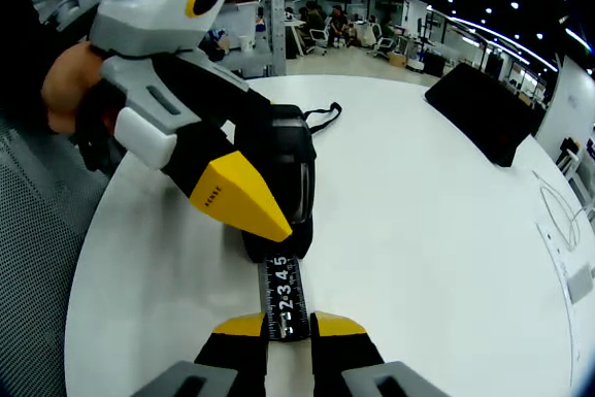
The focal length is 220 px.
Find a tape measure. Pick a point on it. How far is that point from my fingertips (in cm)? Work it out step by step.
Where the fingertips would meet: pixel (289, 310), depth ≈ 12.5 cm
Tape measure: pixel (282, 295), depth ≈ 11.7 cm
Forward = object depth - fingertip depth = 11.7 - 12.5 = -0.8 cm
Right of the fingertips ≈ -0.4 cm
Down from the fingertips ≈ -1.4 cm
Total distance = √(forward² + right² + down²) = √((-0.8)² + (-0.4)² + (-1.4)²) = 1.7 cm
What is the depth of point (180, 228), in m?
0.171
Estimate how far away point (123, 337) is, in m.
0.109
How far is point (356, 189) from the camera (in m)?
0.191
